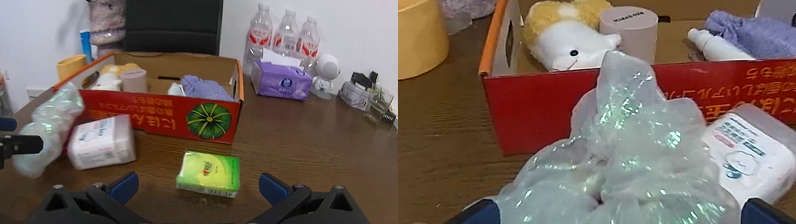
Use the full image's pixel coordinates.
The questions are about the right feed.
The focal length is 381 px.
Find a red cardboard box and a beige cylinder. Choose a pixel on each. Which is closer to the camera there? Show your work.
Red cardboard box: at (761, 87), depth ≈ 27.1 cm
Beige cylinder: at (629, 32), depth ≈ 33.0 cm
Compare the depths: 27.1 < 33.0
Closer to the camera: red cardboard box
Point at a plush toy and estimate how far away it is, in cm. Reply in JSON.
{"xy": [569, 37], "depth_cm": 32.0}
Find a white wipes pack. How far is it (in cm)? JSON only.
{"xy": [758, 154], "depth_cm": 21.6}
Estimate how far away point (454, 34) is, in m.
0.444
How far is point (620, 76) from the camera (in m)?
0.189
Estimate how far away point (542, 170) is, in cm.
16.5
